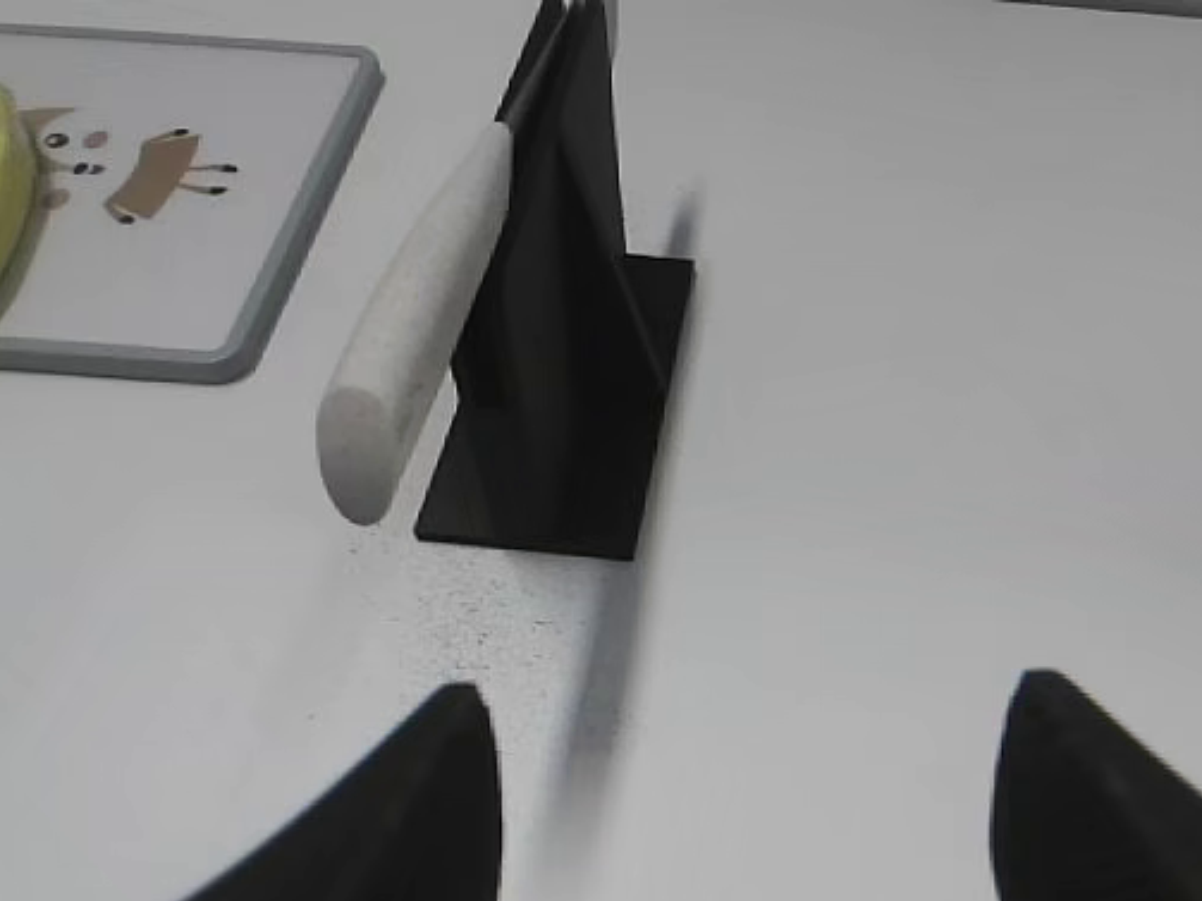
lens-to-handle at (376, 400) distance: 25.9 centimeters
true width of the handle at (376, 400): 2.2 centimeters
